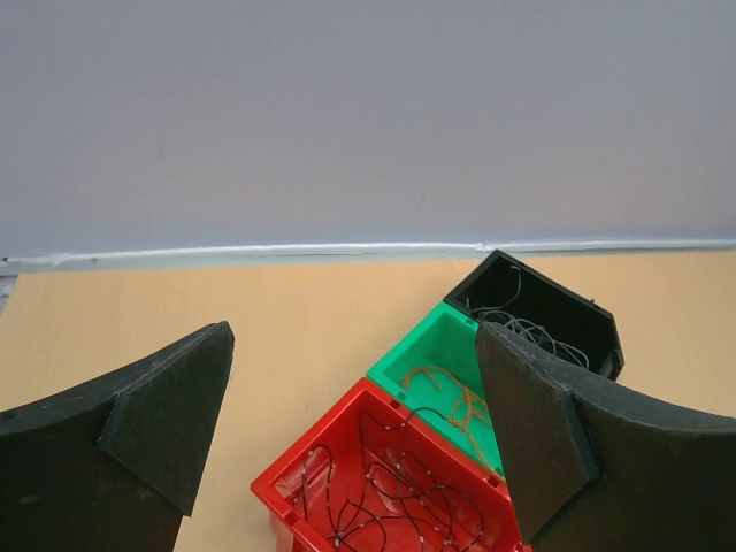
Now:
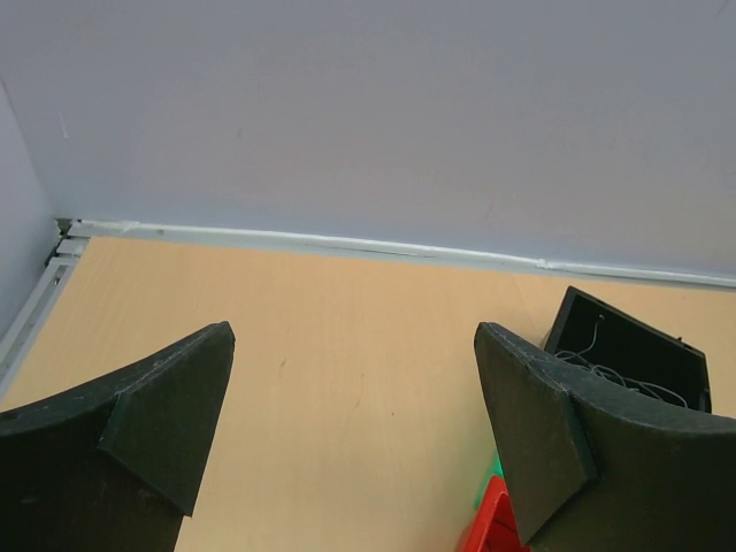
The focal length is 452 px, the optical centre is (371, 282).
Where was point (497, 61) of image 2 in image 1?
[404, 59]
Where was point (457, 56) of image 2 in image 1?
[365, 59]
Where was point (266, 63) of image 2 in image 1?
[176, 82]
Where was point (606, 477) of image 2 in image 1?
on the gripper
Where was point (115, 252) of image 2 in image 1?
[46, 287]
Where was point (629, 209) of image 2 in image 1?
[553, 187]
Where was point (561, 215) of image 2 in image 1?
[490, 199]
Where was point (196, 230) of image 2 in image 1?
[131, 255]
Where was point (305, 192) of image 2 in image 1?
[237, 205]
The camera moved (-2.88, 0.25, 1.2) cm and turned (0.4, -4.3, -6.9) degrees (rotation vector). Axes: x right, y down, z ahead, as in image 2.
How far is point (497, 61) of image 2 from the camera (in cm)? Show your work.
Same point in image 1: (404, 59)
Lens distortion: small
Without the rotation = (404, 59) rotated by (-0.4, 4.3, 6.9) degrees = (465, 68)
Disparity in x = 465 − 497 = -32 px
Pixels from centre = 465 − 371 = 94 px
Depth = (focal length × move right − pixels from centre × move ahead) ÷ disparity = (452 × (-2.88) − 94 × 1.2) ÷ (-32) = (-1301.76 − 112.8) ÷ (-32) = -1414.56 ÷ (-32) = 44.2 cm
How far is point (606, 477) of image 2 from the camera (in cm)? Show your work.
Same point in image 1: it moves with the camera, so can't triangulate
Depth by eye ≈ 6.9 cm
